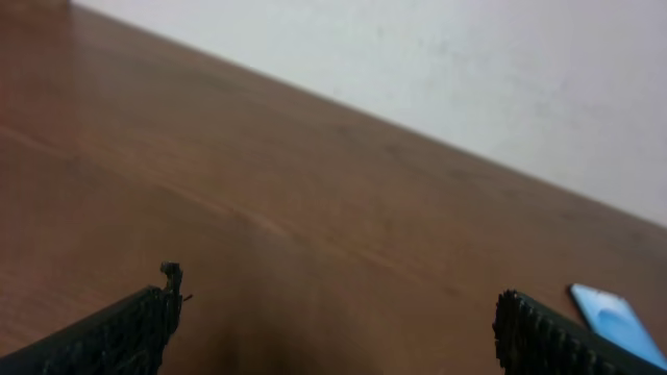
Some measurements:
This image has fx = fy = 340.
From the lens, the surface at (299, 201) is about 14 inches away.
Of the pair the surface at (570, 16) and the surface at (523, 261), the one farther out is the surface at (570, 16).
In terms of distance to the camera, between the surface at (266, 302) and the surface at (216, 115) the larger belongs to the surface at (216, 115).
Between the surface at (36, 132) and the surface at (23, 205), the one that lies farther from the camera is the surface at (36, 132).
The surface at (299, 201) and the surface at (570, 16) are 18 inches apart.
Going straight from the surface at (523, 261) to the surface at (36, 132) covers 21 inches.
